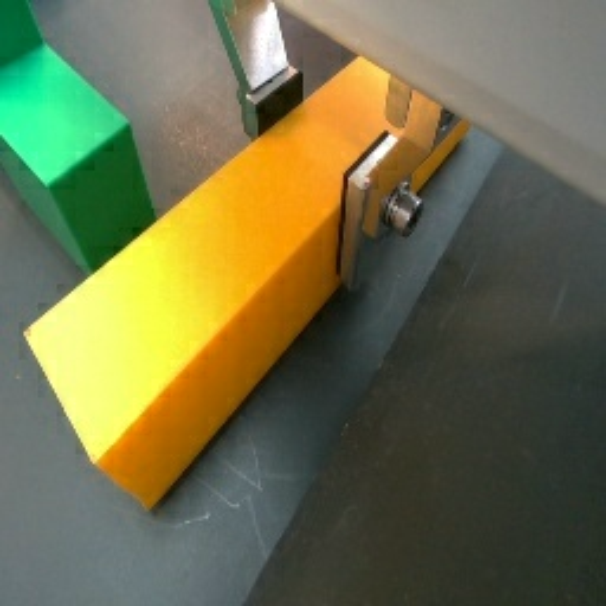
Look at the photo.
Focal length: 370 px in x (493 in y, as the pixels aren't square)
> Locate any bar with one point.
(226, 308)
> the depth at the spot at (408, 342)? Answer in m.
The spot at (408, 342) sits about 0.129m away.
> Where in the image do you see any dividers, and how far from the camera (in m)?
This photo doesn't show any dividers.
